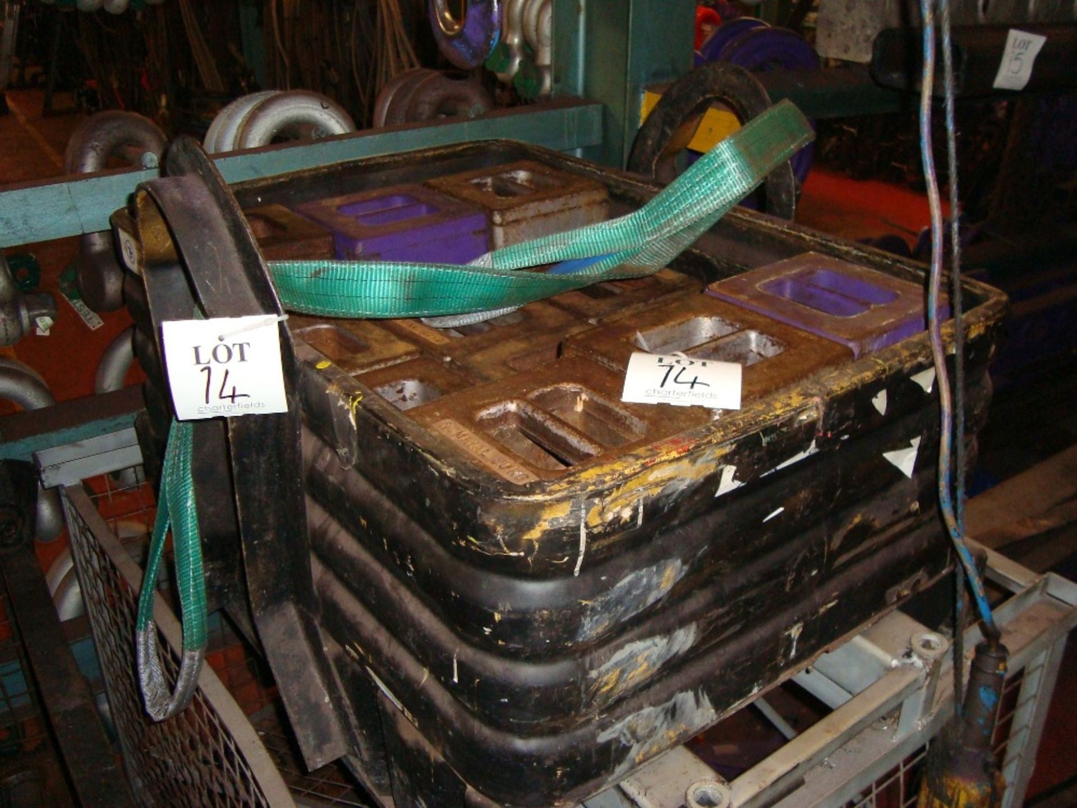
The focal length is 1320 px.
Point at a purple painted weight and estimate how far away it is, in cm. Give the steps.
Position in the image: (832, 299)
Endpoints: (711, 284), (948, 312)
Span in the image = sqrt((948 - 711)^2 + (312 - 284)^2) = 239 px
Real span: about 23.3 cm
Depth = focal length * real span / span in the image = 1320 * 23.3 / 239 = 128.7 cm
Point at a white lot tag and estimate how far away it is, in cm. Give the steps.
Position in the image: (224, 366)
Endpoints: (165, 360), (282, 373)
Span in the image = sqrt((282 - 165)^2 + (373 - 360)^2) = 118 px
Real span: about 9.7 cm
Depth = focal length * real span / span in the image = 1320 * 9.7 / 118 = 108.5 cm
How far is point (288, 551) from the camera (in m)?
1.217
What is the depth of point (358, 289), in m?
1.206
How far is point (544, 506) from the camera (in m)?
0.975
